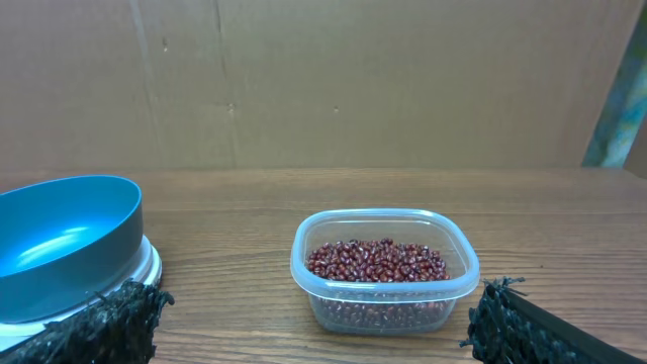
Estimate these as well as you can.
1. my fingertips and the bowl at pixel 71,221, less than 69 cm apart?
yes
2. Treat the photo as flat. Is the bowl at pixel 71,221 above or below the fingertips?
above
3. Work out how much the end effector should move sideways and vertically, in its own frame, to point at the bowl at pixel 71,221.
28.3 cm left, then 12.4 cm down
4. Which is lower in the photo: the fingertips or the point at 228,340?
the point at 228,340
